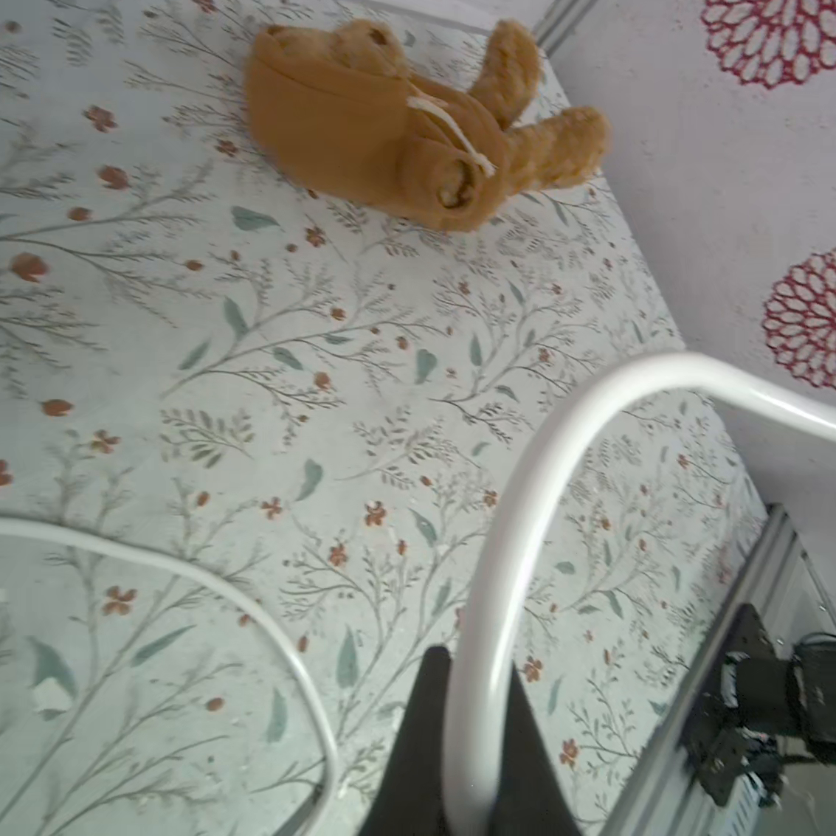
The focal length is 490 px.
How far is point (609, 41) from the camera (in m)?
0.71
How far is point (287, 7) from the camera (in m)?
0.43
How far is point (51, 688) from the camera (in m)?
0.22
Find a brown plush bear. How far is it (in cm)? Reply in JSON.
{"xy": [410, 119], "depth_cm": 35.4}
